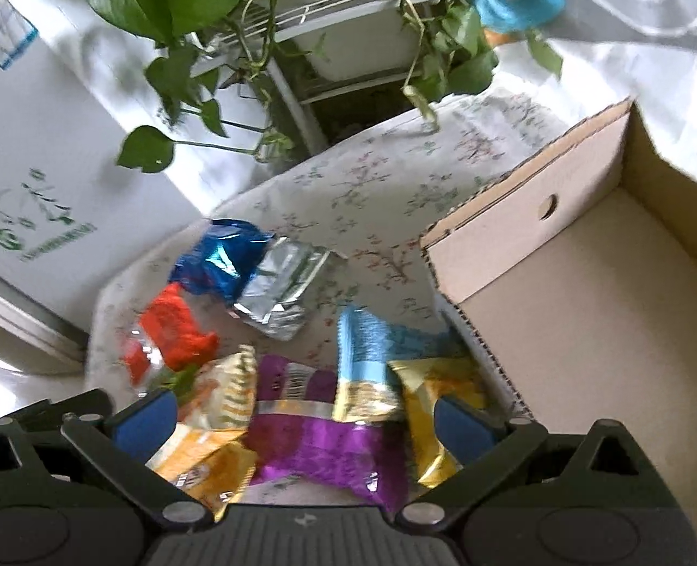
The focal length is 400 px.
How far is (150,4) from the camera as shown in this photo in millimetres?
190

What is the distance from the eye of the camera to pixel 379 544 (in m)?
0.048

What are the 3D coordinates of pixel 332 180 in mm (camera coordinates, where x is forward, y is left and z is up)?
(400, 15, 103)

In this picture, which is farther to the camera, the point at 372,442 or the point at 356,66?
the point at 356,66

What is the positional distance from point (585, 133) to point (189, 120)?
40.0 cm

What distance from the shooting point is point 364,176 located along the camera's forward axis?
39.0cm

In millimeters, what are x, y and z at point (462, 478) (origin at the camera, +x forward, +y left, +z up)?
(66, -22, -35)

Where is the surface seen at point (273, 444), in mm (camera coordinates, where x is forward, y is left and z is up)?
(224, 44, -96)

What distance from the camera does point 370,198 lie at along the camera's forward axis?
0.367 m

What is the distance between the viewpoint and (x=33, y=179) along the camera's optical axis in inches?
13.98

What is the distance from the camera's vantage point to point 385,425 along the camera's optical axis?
221mm

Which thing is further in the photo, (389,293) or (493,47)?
(493,47)

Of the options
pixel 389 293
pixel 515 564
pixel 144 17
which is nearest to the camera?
pixel 515 564

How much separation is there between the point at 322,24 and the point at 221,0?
93 millimetres

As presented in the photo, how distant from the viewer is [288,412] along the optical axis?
23.4 centimetres

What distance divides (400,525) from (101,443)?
61mm

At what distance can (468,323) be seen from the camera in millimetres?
193

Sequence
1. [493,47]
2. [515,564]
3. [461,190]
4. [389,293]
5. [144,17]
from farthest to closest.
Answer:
[493,47]
[461,190]
[389,293]
[144,17]
[515,564]

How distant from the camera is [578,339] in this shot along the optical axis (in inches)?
8.77

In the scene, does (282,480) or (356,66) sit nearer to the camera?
(282,480)

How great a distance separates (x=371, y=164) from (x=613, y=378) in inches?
11.62

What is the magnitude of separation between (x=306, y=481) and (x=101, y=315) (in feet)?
1.108
